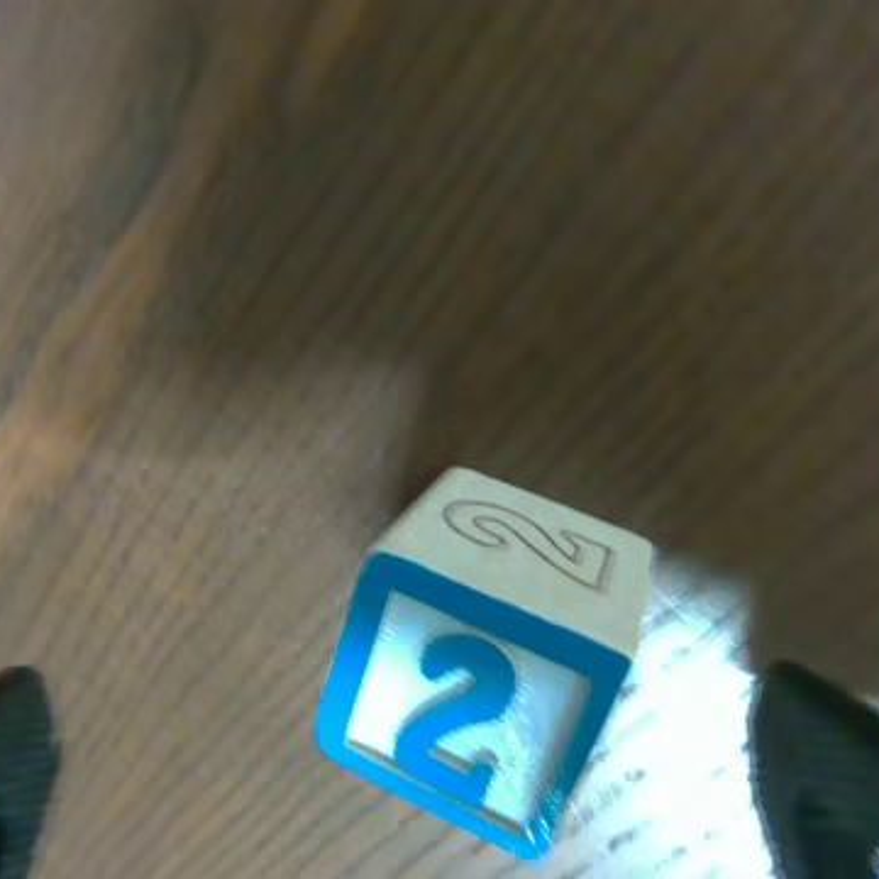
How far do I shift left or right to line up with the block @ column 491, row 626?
Compared with the fingertips, the block @ column 491, row 626 sits off to the side by 0.4 in right.
